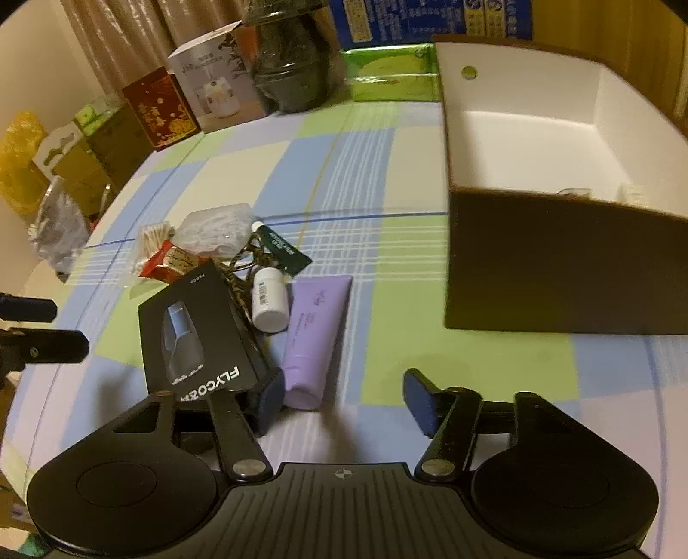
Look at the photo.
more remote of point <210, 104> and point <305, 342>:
point <210, 104>
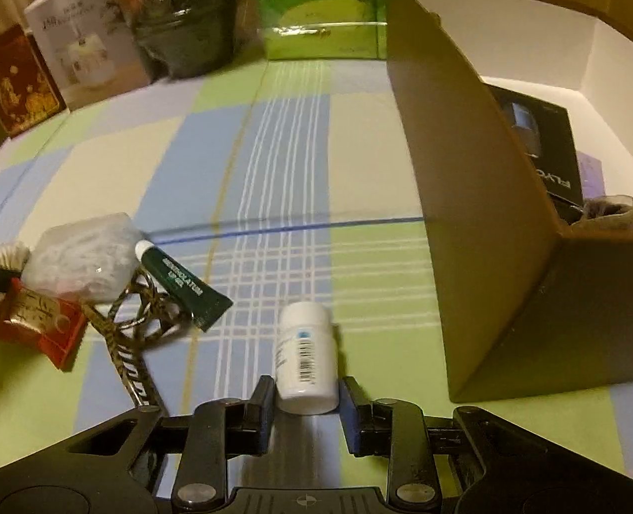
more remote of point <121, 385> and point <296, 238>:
point <296, 238>
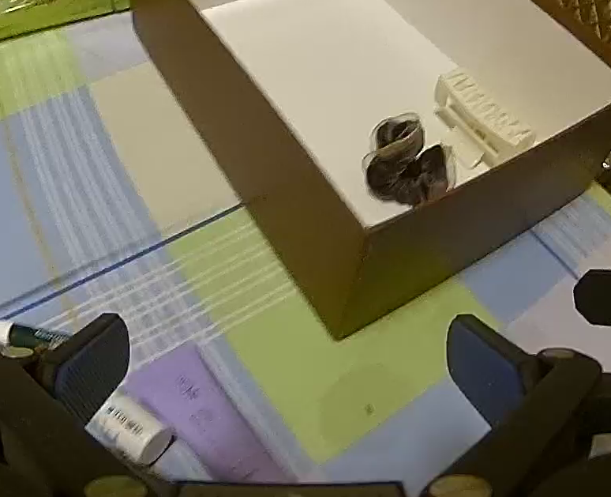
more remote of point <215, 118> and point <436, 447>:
point <215, 118>
